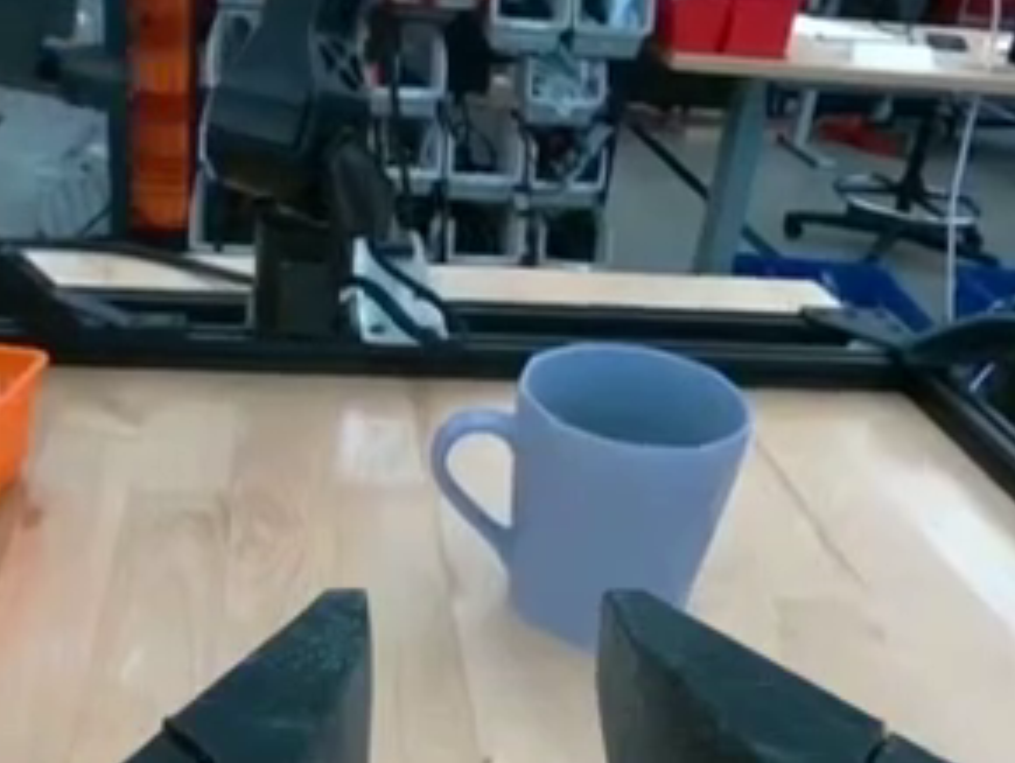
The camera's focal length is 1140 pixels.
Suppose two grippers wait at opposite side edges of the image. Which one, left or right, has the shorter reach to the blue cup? Right.
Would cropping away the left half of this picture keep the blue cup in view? Yes.
